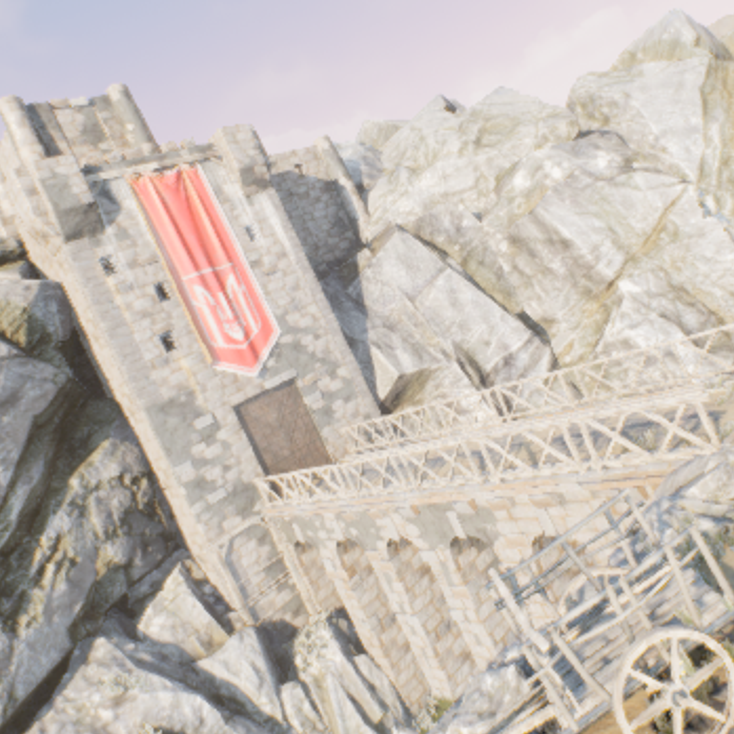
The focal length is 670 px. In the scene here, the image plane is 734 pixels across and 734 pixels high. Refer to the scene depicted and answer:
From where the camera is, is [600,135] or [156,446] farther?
[600,135]

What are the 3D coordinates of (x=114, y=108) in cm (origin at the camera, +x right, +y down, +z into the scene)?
(-1182, -1232, 3168)

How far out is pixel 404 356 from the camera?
31.2 m

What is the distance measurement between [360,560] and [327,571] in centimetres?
134

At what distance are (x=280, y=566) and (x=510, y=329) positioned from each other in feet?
47.9

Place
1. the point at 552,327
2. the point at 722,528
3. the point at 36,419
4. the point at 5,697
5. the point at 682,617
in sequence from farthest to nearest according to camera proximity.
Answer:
1. the point at 552,327
2. the point at 36,419
3. the point at 5,697
4. the point at 722,528
5. the point at 682,617

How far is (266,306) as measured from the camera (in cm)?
2794

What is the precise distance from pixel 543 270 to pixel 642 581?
85.4 ft

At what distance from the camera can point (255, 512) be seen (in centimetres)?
2611

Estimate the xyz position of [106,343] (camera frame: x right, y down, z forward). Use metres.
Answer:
(-9.25, -0.96, 24.87)

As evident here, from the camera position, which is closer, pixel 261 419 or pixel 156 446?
pixel 156 446

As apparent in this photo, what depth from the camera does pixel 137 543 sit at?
24.9 meters

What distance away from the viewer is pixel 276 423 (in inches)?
1082

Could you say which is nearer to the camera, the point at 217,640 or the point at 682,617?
the point at 682,617

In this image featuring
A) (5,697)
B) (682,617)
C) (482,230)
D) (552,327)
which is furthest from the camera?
(482,230)

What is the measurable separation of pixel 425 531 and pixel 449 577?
143 cm

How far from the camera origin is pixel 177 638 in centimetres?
2411

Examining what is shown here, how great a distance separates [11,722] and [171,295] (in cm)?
1412

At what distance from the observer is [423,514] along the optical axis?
1886cm

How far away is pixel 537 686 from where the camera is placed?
7961 mm

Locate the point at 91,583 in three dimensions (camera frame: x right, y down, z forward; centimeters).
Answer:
(-878, 684, 2315)

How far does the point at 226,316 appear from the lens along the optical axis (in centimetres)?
2672

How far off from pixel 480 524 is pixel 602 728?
32.8 ft
